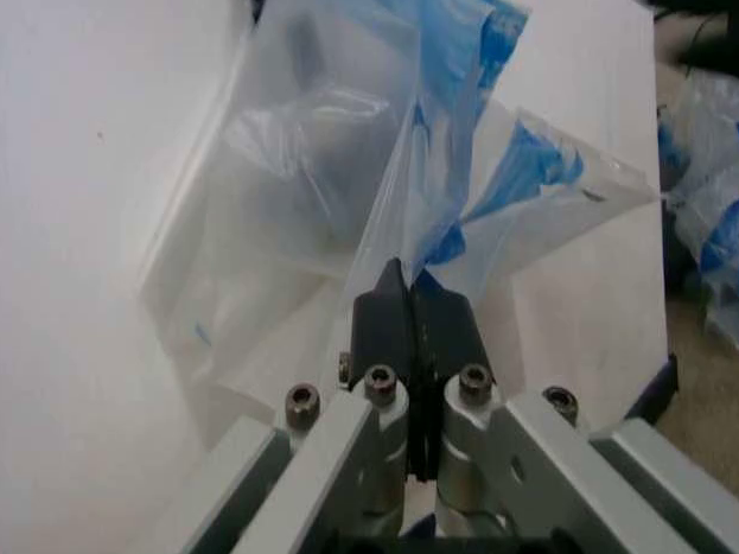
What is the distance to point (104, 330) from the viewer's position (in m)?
0.248

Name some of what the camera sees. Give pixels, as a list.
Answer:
- garbage bag (337,172)

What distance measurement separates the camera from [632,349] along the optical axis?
587mm

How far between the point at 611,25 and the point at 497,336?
1.071ft

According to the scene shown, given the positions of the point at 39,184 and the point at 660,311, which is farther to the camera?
the point at 660,311

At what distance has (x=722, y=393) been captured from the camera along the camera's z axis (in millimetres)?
634

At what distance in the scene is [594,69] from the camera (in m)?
0.467

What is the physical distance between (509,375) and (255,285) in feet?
0.987

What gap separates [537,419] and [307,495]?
4.2cm

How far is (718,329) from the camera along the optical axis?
0.705 metres

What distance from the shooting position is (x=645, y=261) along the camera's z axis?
579 millimetres

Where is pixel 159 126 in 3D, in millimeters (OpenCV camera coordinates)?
(-136, -73, 251)

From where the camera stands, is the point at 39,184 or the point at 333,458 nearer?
the point at 333,458

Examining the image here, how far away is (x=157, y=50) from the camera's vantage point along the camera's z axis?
24.6 cm

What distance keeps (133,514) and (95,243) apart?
0.143 meters

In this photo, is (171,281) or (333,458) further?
(171,281)

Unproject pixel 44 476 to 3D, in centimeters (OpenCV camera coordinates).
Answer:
(-20.5, 9.4, 24.1)

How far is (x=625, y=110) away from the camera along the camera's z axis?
19.99 inches
